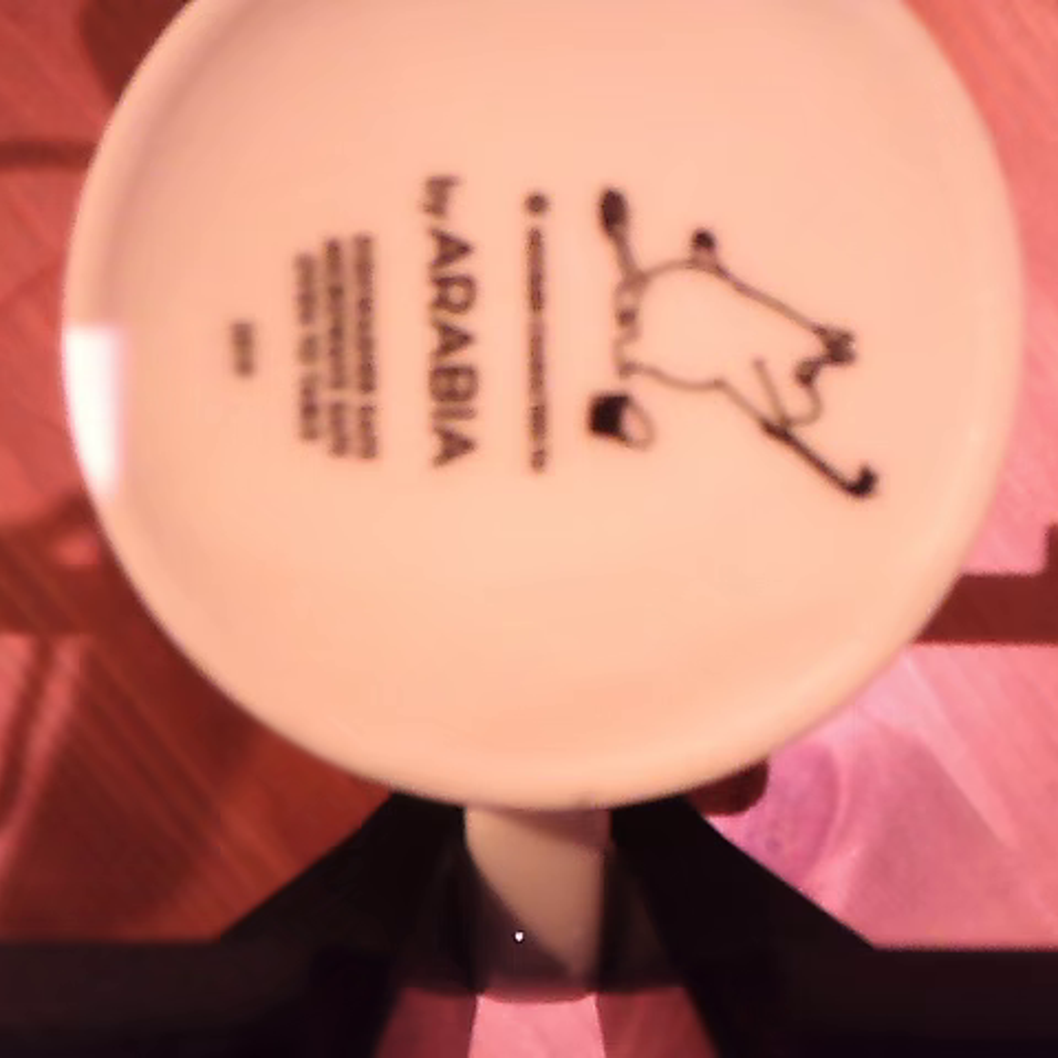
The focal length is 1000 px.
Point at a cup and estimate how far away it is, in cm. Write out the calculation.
Pixel: (538, 358)
Endpoints: (89, 491), (992, 491)
Span in pixels = 992 - 89 = 903 px
Real span: about 6.8 cm
Distance from the camera = focal length * real span / span in pixels = 1000 * 6.8 / 903 = 7.5 cm
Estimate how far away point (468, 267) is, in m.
0.076
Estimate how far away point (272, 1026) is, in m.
0.052
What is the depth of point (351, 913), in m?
0.083
